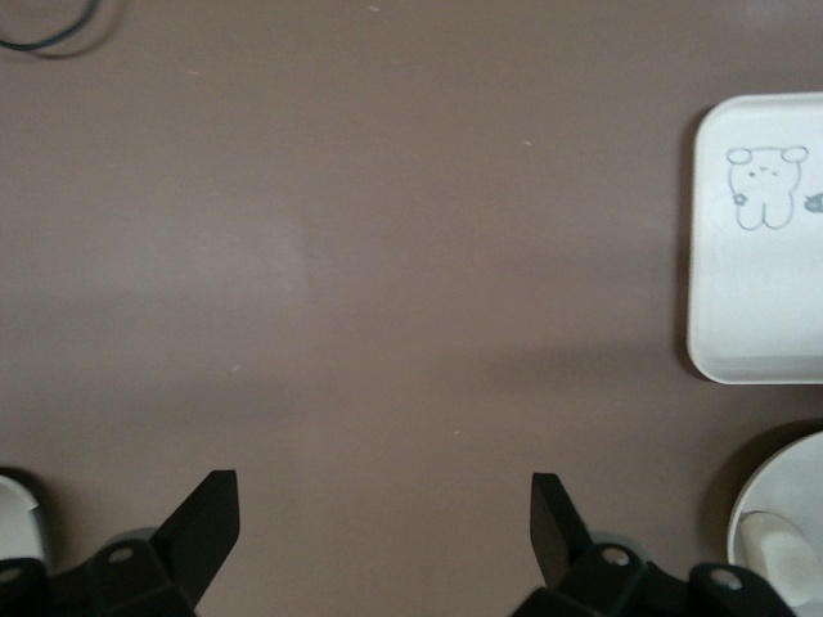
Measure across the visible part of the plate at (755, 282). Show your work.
Physical size ≈ 22.5 cm
Opposite edges: (755, 95), (755, 382)
Size in pixels = 382 − 95 = 287 px
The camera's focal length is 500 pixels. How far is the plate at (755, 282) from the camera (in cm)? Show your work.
Distance = focal length × physical size ÷ size in pixels = 500 × 22.5 ÷ 287 = 39.2 cm
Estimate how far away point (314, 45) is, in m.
0.40
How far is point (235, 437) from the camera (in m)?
0.44
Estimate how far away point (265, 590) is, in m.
0.45
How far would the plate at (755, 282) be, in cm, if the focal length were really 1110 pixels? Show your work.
Distance = focal length × physical size ÷ size in pixels = 1110 × 22.5 ÷ 287 = 87.0 cm
